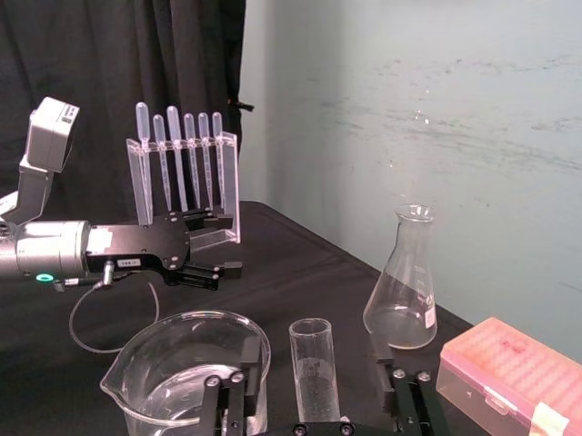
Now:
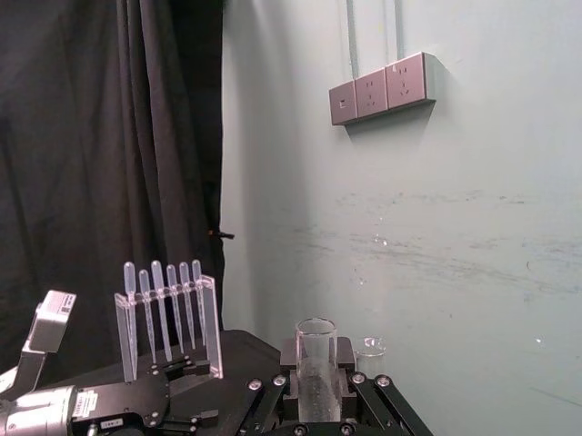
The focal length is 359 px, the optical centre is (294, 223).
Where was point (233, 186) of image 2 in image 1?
[255, 50]
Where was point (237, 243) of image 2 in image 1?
[256, 117]
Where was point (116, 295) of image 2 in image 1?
[128, 140]
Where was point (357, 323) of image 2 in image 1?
[379, 208]
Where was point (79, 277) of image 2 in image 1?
[89, 136]
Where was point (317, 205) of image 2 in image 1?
[353, 74]
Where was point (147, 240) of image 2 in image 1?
[160, 99]
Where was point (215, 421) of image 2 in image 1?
[238, 274]
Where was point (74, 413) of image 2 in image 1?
[88, 248]
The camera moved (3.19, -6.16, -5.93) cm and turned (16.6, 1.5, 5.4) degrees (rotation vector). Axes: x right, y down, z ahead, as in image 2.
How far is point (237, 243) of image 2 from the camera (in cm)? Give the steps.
Match in image 1: (256, 117)
Lens distortion: small
With the camera's turn undone = (256, 117) rotated by (-16.6, -1.5, -5.4) degrees = (243, 228)
Parallax in y = 228 - 243 = -15 px
Pixels from centre = 228 - 223 = 5 px
Depth = (focal length × move down - pixels from centre × move ahead) / parallax = (359 × (-6.16) - 5 × (-5.93)) / (-15) = (-2211.44 - (-29.65)) / (-15) = -2181.79 / (-15) = 145.5 cm
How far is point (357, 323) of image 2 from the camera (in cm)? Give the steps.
Match in image 1: (379, 208)
Lens distortion: small
With the camera's turn undone = (379, 208) rotated by (-16.6, -1.5, -5.4) degrees = (374, 306)
Parallax in x = 374 - 357 = 17 px
Pixels from centre = 374 - 294 = 80 px
Depth = (focal length × move right - pixels from centre × move ahead) / parallax = (359 × 3.19 - 80 × (-5.93)) / 17 = (1145.21 - (-474.4)) / 17 = 1619.61 / 17 = 95.3 cm
